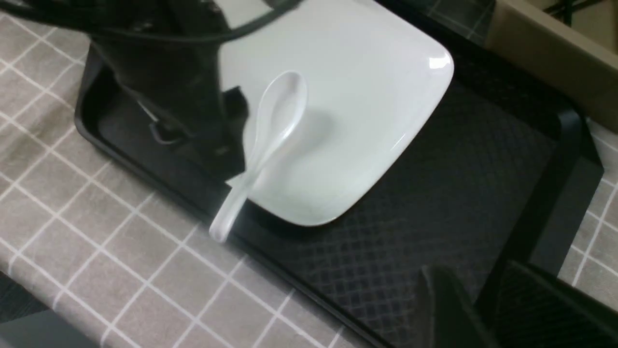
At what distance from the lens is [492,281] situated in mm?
362

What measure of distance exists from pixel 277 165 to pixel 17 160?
0.220 meters

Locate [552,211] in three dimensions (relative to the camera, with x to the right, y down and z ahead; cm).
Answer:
(19.7, 2.5, 37.0)

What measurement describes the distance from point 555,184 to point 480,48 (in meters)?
0.154

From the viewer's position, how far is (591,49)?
35.5 cm

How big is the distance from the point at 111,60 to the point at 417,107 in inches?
10.69

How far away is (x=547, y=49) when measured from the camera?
15.31 inches

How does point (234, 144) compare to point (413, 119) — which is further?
point (413, 119)

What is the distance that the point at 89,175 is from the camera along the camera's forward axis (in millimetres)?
375

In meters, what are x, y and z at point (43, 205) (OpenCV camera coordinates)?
(-0.226, 0.019, 0.362)

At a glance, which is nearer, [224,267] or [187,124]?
[187,124]

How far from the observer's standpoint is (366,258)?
366mm

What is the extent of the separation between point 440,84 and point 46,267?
0.368 meters

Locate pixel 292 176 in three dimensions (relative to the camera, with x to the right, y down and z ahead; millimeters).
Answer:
(-22, -5, 382)

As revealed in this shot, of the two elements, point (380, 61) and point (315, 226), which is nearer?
point (315, 226)

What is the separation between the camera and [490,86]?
436mm

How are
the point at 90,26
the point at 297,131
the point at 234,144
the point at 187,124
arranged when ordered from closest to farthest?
the point at 90,26, the point at 187,124, the point at 234,144, the point at 297,131

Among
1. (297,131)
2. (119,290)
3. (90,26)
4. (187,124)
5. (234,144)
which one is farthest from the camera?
(297,131)

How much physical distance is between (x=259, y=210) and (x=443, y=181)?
167 mm

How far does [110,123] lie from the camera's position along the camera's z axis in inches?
15.31

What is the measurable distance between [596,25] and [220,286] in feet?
1.579

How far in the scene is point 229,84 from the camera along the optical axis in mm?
411

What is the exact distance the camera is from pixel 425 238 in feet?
1.233
